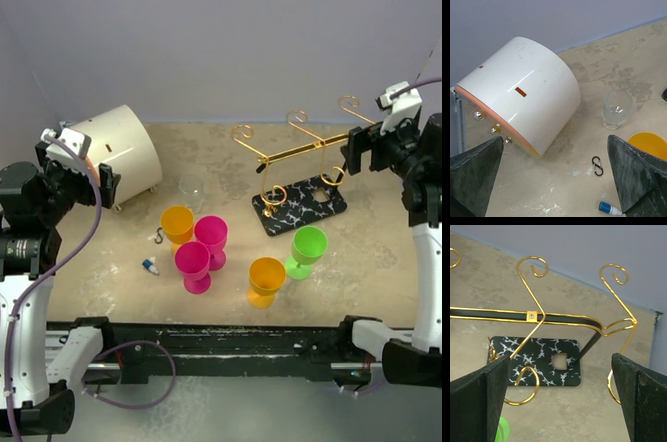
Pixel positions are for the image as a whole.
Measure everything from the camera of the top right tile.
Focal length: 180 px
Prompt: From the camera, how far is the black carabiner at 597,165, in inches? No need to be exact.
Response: 18 inches

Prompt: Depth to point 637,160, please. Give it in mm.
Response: 89 millimetres

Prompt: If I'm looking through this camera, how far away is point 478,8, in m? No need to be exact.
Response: 0.51 metres

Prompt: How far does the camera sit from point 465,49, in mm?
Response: 585 millimetres

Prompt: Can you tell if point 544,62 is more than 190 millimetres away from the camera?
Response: Yep

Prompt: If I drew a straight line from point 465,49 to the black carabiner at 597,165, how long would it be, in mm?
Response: 553 millimetres

